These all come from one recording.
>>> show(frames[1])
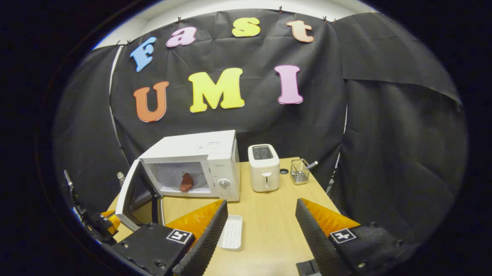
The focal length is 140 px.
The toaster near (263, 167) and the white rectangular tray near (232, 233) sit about 314 mm from each other.
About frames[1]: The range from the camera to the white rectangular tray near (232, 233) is 358 mm.
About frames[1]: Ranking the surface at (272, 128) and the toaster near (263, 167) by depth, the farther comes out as the surface at (272, 128).
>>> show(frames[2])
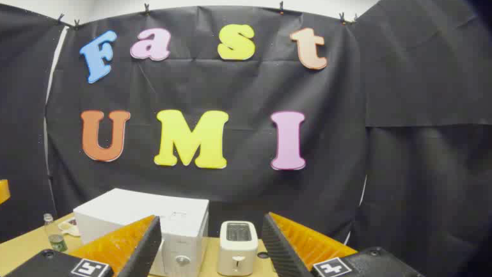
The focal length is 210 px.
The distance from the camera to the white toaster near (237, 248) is 561 mm.
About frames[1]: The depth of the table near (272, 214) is 449 mm.
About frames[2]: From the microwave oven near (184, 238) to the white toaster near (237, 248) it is 188 mm.
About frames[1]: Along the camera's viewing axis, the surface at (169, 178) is 617 mm out.
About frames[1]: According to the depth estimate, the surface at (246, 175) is 742 mm from the camera.
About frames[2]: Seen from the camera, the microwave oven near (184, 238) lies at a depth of 471 mm.
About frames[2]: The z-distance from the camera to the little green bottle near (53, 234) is 340 mm.
